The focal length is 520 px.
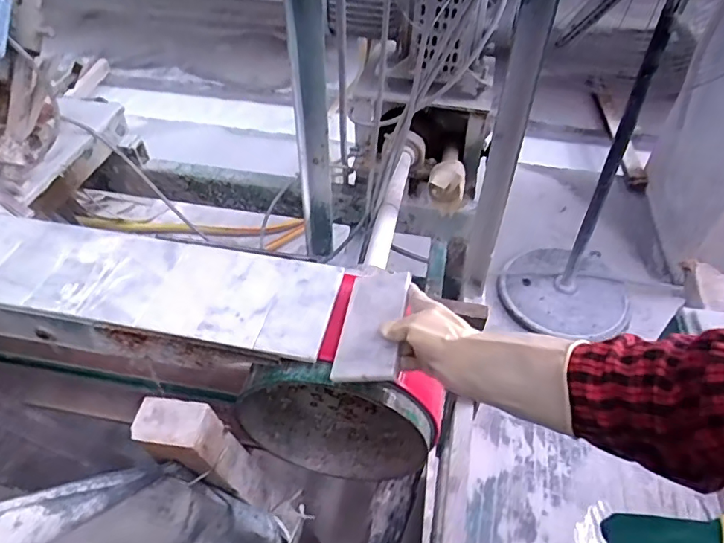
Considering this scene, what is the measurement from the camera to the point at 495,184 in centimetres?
107.7

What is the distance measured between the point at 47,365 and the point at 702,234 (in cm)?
160.9

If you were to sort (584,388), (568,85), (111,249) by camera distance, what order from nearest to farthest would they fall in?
(584,388) < (111,249) < (568,85)

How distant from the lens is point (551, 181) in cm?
202.5

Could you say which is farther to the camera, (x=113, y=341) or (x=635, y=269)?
(x=635, y=269)

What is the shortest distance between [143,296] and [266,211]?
2.259 ft

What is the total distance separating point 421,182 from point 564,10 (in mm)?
526

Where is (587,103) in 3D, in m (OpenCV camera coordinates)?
(1.084, -0.810, 2.455)

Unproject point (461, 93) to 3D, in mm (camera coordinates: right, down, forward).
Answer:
(209, -374, 1079)

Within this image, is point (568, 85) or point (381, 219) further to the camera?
point (568, 85)

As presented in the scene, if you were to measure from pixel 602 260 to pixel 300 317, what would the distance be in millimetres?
1408

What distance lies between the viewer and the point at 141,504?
0.657 metres

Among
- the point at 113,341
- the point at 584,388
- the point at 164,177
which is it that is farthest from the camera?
the point at 164,177

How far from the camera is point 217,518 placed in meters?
0.718

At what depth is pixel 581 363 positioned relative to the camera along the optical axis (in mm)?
419

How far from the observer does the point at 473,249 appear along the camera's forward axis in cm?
125.8

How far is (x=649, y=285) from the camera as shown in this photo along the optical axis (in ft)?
5.394

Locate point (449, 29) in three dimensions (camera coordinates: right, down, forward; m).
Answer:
(0.166, -0.462, 0.977)

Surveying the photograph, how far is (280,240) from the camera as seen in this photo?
6.061ft

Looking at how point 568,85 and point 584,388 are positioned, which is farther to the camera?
point 568,85

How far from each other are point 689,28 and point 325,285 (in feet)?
7.938

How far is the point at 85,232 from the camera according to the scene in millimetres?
747

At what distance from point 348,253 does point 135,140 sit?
0.581 meters
